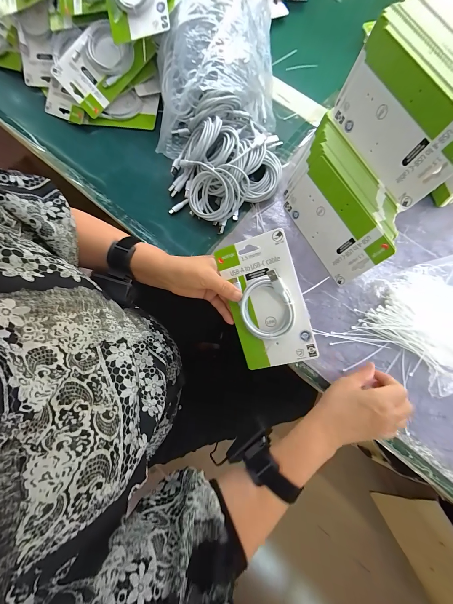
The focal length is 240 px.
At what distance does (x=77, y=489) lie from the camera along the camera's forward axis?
0.18 m

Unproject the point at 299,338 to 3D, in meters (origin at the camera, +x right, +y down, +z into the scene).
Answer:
(0.100, 0.049, 0.330)

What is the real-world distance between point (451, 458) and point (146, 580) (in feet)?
1.35

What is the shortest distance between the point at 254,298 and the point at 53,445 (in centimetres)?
25.7

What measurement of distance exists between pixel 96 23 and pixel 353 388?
0.73 metres

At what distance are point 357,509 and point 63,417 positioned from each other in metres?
1.15

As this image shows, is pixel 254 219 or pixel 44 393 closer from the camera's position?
pixel 44 393

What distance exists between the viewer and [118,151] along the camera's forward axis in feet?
1.61

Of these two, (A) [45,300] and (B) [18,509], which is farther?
(A) [45,300]

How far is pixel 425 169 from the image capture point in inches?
11.47

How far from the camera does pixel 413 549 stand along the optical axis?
782mm

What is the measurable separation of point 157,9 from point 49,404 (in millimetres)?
593

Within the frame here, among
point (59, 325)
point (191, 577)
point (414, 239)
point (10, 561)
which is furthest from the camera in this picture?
point (414, 239)

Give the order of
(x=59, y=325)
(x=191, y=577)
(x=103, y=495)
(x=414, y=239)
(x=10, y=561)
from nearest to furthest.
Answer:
(x=10, y=561) → (x=103, y=495) → (x=59, y=325) → (x=191, y=577) → (x=414, y=239)

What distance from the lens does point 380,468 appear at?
815 mm

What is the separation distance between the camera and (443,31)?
266 mm

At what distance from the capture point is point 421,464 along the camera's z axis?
0.34m

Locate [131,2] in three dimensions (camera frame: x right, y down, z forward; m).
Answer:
(-0.156, -0.493, 0.399)

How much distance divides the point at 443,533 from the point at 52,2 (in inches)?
61.57

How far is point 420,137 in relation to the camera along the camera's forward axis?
281 mm

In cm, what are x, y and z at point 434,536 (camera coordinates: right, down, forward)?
(62.1, 69.8, 72.3)

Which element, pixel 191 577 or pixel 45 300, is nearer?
pixel 45 300

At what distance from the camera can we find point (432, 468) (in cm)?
34.1
